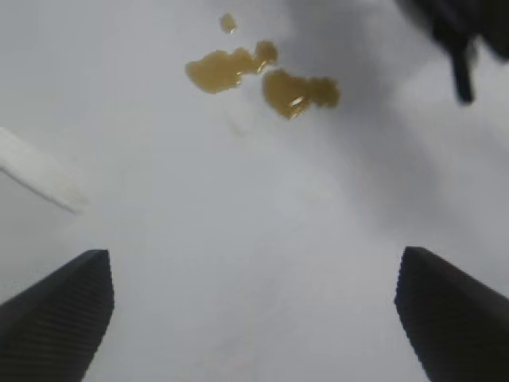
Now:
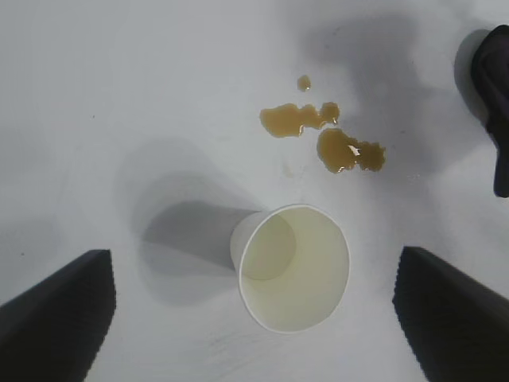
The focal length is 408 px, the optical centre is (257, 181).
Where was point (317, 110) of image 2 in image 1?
[251, 52]
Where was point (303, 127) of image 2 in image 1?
[240, 76]
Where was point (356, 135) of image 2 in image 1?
[302, 73]
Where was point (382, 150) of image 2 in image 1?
[334, 82]
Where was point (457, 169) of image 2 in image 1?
[414, 85]
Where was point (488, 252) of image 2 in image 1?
[465, 166]
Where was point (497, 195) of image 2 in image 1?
[460, 105]
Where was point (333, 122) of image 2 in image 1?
[273, 62]
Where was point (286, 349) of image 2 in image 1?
[289, 332]
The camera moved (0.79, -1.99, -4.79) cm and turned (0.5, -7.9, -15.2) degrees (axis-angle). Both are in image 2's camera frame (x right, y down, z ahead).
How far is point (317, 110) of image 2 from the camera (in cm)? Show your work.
Match in image 1: (251, 52)
Lens distortion: small
Corrected for the turn = (251, 52) rotated by (-0.5, 7.9, 15.2) degrees = (341, 65)
Disparity in y = 65 - 110 = -45 px
Pixels from centre = 65 - 181 = -116 px
Depth = (focal length * move down - pixels from centre * move ahead) / disparity = (408 * (-1.99) - (-116) * (-4.79)) / (-45) = (-811.92 - 555.64) / (-45) = -1367.56 / (-45) = 30.4 cm
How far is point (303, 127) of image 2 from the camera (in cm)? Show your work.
Match in image 1: (240, 76)
Lens distortion: small
Corrected for the turn = (240, 76) rotated by (-0.5, 7.9, 15.2) degrees = (324, 86)
Disparity in y = 86 - 127 = -41 px
Pixels from centre = 86 - 181 = -95 px
Depth = (focal length * move down - pixels from centre * move ahead) / disparity = (408 * (-1.99) - (-95) * (-4.79)) / (-41) = (-811.92 - 455.05) / (-41) = -1266.97 / (-41) = 30.9 cm
